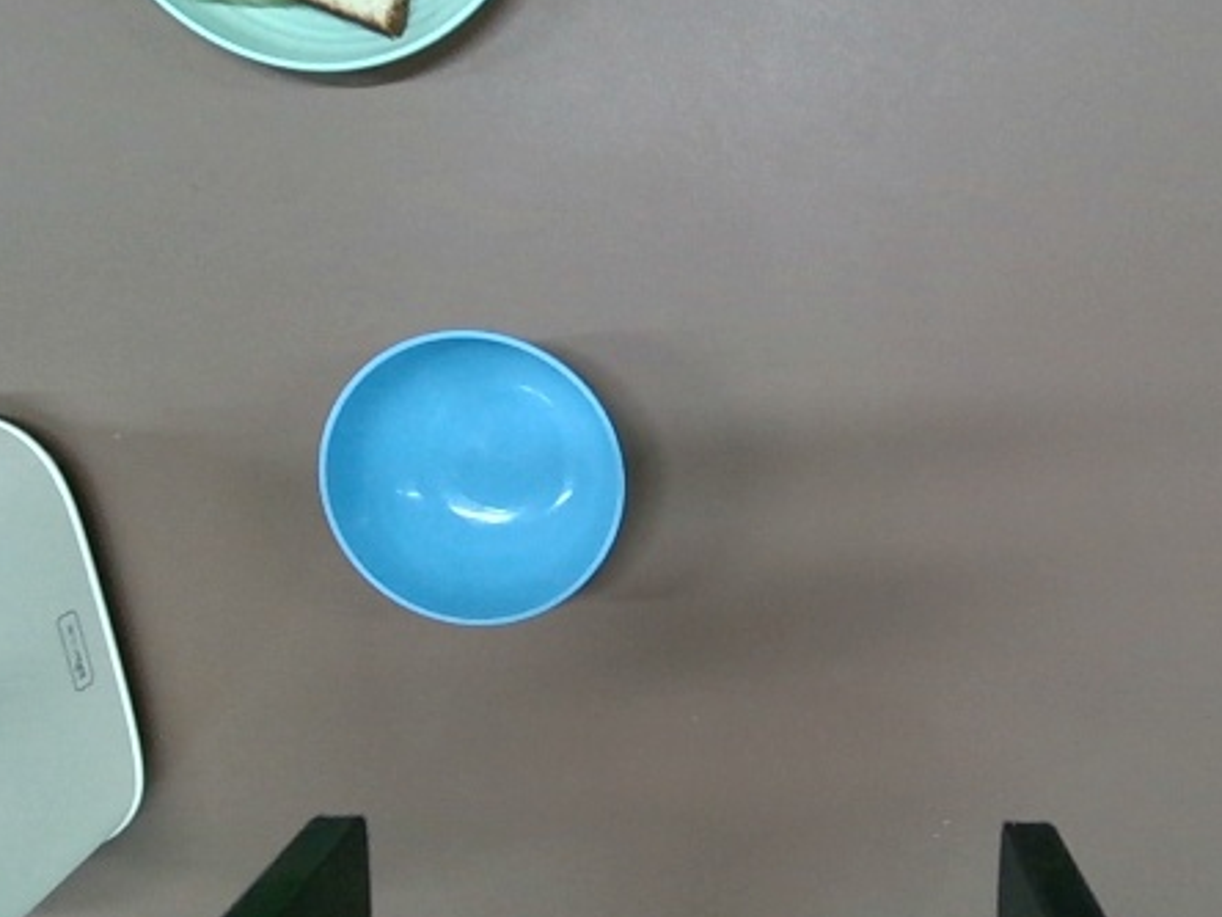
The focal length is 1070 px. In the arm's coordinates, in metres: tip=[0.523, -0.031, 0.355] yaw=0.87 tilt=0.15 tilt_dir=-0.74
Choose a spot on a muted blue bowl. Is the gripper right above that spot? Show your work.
Muted blue bowl: at (472, 477)
Where the gripper would land: (739, 392)
Offset right in the image ~ -0.127 m
Offset up in the image ~ -0.035 m
Image right, in the arm's axes = (cos(yaw), sin(yaw)) = (cos(0.87), sin(0.87)) = (0.645, 0.764)
Image up, in the arm's axes = (-sin(yaw), cos(yaw)) = (-0.764, 0.645)
Move = offset right * image right + offset up * image up = -0.127 * (0.645, 0.764) + (-0.035) * (-0.764, 0.645) = (-0.055, -0.120) m
New position = tip + move = (0.523, -0.031) + (-0.055, -0.120) = (0.468, -0.151) m
Length of the move = sqrt((-0.055)**2 + (-0.120)**2) = 0.132 m
Lined up (within 0.02 m)? 0.132 >= 0.02, so no
